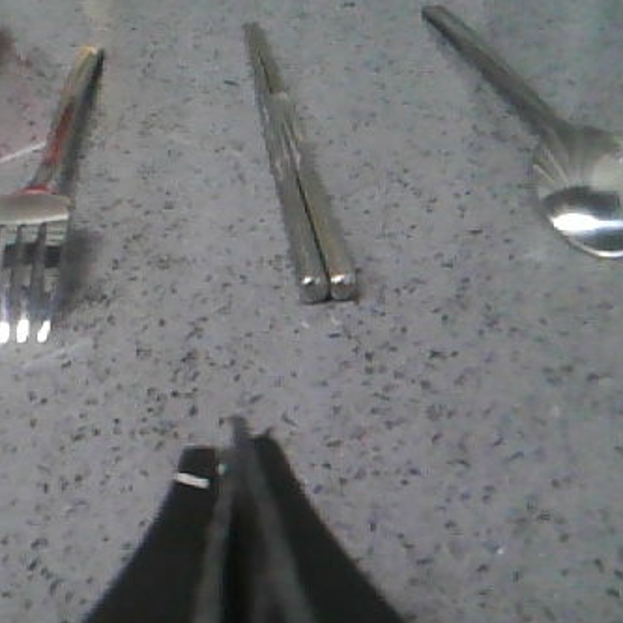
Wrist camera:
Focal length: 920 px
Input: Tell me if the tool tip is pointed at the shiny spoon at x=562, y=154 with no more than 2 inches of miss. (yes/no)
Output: no
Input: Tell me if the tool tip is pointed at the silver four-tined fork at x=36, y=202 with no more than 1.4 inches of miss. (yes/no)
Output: no
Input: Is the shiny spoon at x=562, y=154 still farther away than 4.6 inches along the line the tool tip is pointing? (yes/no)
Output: yes
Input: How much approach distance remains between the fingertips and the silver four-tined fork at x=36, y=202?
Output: About 5.5 inches.
